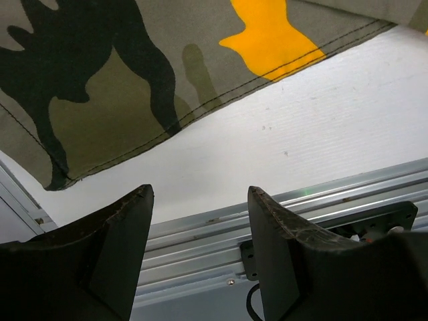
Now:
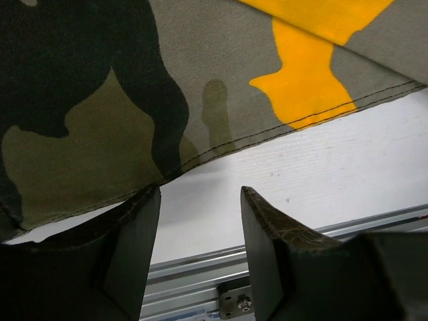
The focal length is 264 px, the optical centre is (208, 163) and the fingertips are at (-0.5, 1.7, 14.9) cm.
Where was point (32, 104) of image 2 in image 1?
[63, 78]
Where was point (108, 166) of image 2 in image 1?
[121, 123]
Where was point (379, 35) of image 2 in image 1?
out of view
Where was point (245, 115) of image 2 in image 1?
[223, 72]
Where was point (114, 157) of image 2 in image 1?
[124, 115]
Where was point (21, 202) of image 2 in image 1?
[65, 156]
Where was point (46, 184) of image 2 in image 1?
[81, 142]
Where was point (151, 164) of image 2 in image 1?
[153, 119]
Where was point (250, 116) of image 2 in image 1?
[227, 72]
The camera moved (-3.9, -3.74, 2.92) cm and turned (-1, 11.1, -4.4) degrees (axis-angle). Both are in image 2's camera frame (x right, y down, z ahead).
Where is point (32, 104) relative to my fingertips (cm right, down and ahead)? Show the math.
Match in image 1: (63, 78)
Lens distortion: small
With the camera's turn undone = (63, 78) rotated by (1, -11.1, 4.4) degrees = (-5, 46)
Parallax in y = 46 − 104 = -58 px
Pixels from centre = 46 − 163 = -117 px
Depth = (focal length × move down − pixels from centre × move ahead) / parallax = (264 × (-3.74) − (-117) × 2.92) / (-58) = (-987.36 − (-341.64)) / (-58) = -645.72 / (-58) = 11.1 cm
Right of the camera = (x − centre x) × depth / focal length = (32 − 208) × 11.1 / 264 = -7.4 cm
Down from the camera = (y − centre y) × depth / focal length = (104 − 163) × 11.1 / 264 = -2.5 cm
Offset = (right, down, depth) − fingertips = (-7.4, -2.5, 11.1) − (-0.5, 1.7, 14.9) = (-6.9, -4.2, -3.8) cm
Is that point where the fingertips would close? no
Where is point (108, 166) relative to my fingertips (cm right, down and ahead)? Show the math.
Match in image 1: (121, 123)
Lens distortion: small
With the camera's turn undone = (121, 123) rotated by (1, -11.1, 4.4) degrees = (63, 105)
Parallax in y = 105 − 166 = -61 px
Pixels from centre = 105 − 163 = -58 px
Depth = (focal length × move down − pixels from centre × move ahead) / parallax = (264 × (-3.74) − (-58) × 2.92) / (-61) = (-987.36 − (-169.36)) / (-61) = -818 / (-61) = 13.4 cm
Right of the camera = (x − centre x) × depth / focal length = (108 − 208) × 13.4 / 264 = -5.1 cm
Down from the camera = (y − centre y) × depth / focal length = (166 − 163) × 13.4 / 264 = 0.2 cm
Offset = (right, down, depth) − fingertips = (-5.1, 0.2, 13.4) − (-0.5, 1.7, 14.9) = (-4.6, -1.5, -1.5) cm
Is that point where the fingertips would close? no
